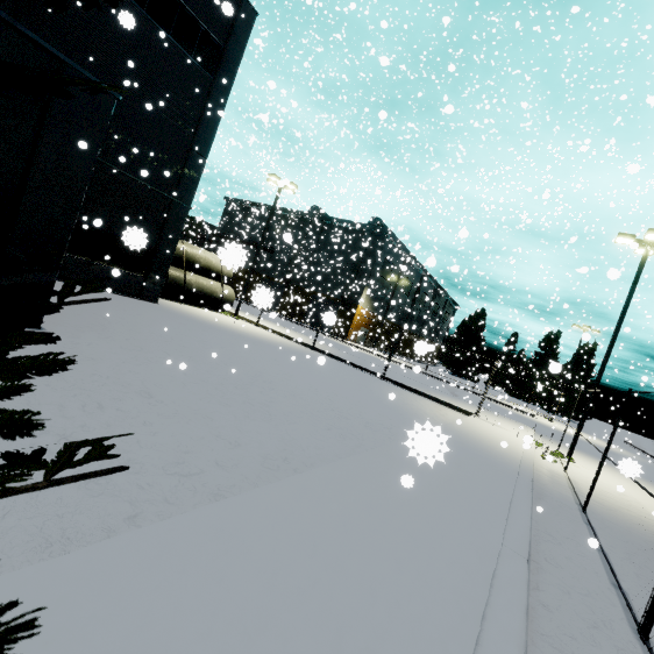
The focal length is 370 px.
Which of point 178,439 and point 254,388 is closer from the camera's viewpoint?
point 178,439

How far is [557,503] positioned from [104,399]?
9.73 m

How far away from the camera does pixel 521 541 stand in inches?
207

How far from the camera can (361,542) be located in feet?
12.8

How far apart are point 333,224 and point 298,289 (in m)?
10.6

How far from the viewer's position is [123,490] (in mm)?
3653

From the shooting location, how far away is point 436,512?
5.30 m

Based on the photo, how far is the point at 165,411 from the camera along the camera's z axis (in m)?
5.93

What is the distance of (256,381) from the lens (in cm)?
1008

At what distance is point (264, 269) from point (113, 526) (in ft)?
188

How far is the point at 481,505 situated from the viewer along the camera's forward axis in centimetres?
622

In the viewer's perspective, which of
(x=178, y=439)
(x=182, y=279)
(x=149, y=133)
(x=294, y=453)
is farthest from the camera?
(x=182, y=279)

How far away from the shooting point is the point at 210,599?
2.57 m

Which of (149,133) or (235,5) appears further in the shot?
(235,5)

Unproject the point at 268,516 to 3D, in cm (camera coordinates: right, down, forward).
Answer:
(-59, 192, 377)

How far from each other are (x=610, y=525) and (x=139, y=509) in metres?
9.93

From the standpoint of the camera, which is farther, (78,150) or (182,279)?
(182,279)

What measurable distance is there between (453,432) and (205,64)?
19.2m

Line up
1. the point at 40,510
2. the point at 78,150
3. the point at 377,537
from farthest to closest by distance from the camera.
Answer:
the point at 78,150
the point at 377,537
the point at 40,510

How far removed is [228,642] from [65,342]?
7.23 m

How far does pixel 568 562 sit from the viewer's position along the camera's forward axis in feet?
18.2

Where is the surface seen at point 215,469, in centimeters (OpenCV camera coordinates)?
(-139, 178, 467)

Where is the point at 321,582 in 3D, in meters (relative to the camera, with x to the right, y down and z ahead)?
(-0.04, 2.14, 3.10)
